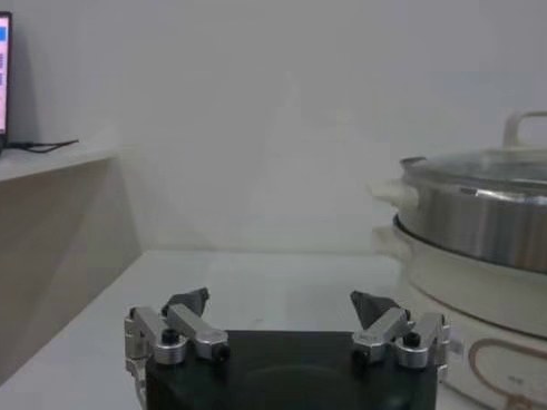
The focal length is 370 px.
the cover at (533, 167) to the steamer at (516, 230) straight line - 7.0 cm.
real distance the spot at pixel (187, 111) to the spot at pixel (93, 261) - 38.6 cm.
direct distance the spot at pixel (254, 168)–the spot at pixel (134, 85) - 28.5 cm.
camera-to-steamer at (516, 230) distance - 29.2 cm.
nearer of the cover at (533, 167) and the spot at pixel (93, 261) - The cover at (533, 167).
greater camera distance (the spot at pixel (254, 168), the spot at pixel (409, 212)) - The spot at pixel (254, 168).
